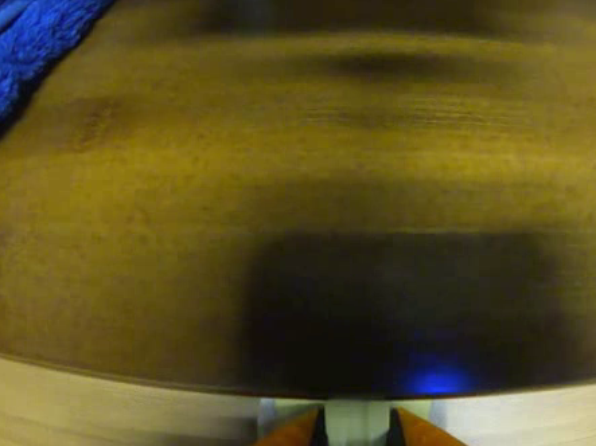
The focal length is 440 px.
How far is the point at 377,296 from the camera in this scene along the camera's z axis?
0.226 ft

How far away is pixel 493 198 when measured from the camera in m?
0.075

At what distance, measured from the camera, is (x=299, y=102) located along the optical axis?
8.8 cm

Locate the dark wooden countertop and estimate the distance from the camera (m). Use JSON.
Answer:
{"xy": [363, 143], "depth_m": 0.082}

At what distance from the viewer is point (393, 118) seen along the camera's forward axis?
0.276 ft

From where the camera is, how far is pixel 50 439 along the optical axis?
0.173 meters

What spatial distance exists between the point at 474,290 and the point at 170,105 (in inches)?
2.99

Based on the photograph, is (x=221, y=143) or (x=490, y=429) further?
(x=490, y=429)

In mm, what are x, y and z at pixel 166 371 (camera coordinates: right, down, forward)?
(-23, 28, 67)

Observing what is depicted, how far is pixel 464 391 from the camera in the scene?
0.194ft

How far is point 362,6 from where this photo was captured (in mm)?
103

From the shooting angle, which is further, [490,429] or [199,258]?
[490,429]

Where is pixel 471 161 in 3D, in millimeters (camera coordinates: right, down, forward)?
(33, -14, 78)

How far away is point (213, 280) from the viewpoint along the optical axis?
0.073 metres

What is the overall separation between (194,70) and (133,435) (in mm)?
178

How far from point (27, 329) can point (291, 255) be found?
0.056 meters

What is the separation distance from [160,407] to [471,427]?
0.451ft

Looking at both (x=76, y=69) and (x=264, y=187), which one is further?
(x=76, y=69)
